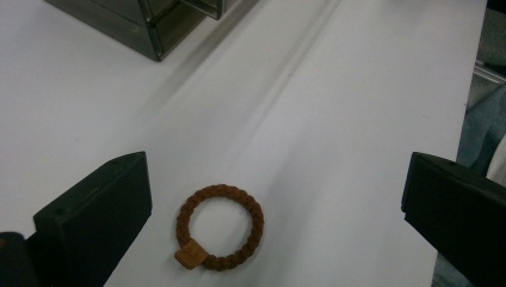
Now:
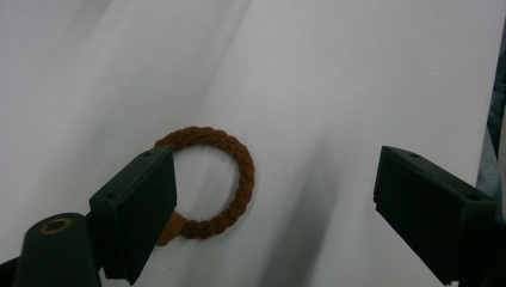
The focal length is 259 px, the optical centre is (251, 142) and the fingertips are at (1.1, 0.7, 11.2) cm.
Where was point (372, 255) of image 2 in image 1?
out of view
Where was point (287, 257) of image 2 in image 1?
out of view
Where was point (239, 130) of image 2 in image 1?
[256, 192]
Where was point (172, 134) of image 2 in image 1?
[199, 191]
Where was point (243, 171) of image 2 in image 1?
[255, 223]
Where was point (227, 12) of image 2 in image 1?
[259, 104]
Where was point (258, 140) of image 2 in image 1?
[269, 201]
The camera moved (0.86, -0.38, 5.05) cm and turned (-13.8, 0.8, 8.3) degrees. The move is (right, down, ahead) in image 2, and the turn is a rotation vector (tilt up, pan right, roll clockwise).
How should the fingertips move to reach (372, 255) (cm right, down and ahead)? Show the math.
In image 1: out of view, so can't triangulate
Depth by eye ~ 12.3 cm
Right of the camera = (x - centre x) * depth / focal length = (372 - 251) * 12.3 / 259 = 5.7 cm
Down from the camera = (y - centre y) * depth / focal length = (255 - 142) * 12.3 / 259 = 5.4 cm
Offset = (right, down, depth) - fingertips = (5.7, 5.4, 12.3) - (1.1, 0.7, 11.2) = (4.6, 4.7, 1.1) cm
Is that point where the fingertips would close? no
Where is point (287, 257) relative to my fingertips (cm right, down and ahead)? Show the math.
In image 1: out of view, so can't triangulate
Depth by eye ~ 12.1 cm
Right of the camera = (x - centre x) * depth / focal length = (287 - 251) * 12.1 / 259 = 1.7 cm
Down from the camera = (y - centre y) * depth / focal length = (257 - 142) * 12.1 / 259 = 5.4 cm
Offset = (right, down, depth) - fingertips = (1.7, 5.4, 12.1) - (1.1, 0.7, 11.2) = (0.6, 4.7, 0.9) cm
Is that point where the fingertips would close? no
